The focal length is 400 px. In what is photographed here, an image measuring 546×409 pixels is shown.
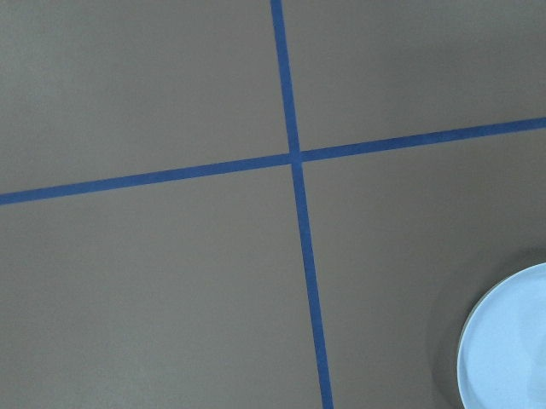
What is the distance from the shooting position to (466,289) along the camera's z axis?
14.52 inches

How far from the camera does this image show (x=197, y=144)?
37.4 cm

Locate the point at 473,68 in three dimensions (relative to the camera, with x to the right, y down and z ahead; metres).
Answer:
(0.186, -0.129, 0.369)

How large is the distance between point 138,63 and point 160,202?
13.3 centimetres

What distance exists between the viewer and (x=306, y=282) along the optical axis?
1.222ft

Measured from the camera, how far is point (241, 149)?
37.4 centimetres

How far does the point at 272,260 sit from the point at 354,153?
0.126m

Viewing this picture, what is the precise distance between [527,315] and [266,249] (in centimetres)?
24.8

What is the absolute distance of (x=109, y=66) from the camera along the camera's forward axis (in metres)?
0.375

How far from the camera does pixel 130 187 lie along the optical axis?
0.375m

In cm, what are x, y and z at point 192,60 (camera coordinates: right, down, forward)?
(-7.6, -13.8, 37.4)

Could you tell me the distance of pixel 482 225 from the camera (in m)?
0.369

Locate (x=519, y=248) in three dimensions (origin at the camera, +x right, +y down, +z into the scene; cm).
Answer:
(22.9, 3.9, 36.8)

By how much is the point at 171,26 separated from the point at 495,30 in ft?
0.992

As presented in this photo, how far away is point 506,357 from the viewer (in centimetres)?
36.3

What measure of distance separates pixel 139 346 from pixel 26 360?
4.33 inches

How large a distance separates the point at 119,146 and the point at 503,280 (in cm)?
37.1

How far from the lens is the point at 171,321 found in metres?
0.375
